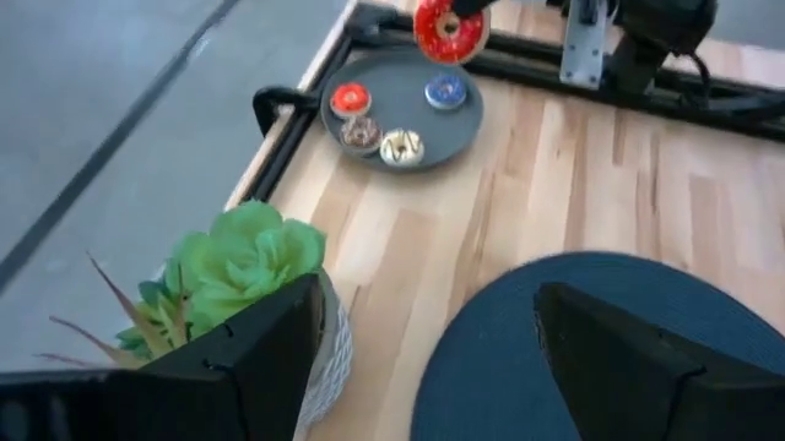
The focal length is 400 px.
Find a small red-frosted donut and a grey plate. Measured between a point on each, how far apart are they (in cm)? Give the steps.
Small red-frosted donut: at (450, 37), depth ≈ 25.7 cm
Grey plate: at (396, 72), depth ≈ 52.5 cm
Offset across the image ≈ 8.7 cm
Depth offset = 52.5 - 25.7 = 26.8 cm
Distance = √(offset across the image² + depth offset²) = √(8.7² + 26.8²) = 28.2 cm
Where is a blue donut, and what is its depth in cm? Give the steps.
Location: (445, 87)
Edges: (426, 91), (465, 91)
Size in pixels = 465 - 426 = 39 px
Real size ≈ 4.9 cm
Depth = focal length × real size / size in pixels = 400 × 4.9 / 39 = 50.3 cm
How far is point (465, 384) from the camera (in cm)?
34.5
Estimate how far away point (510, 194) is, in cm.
44.3
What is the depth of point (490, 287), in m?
0.386
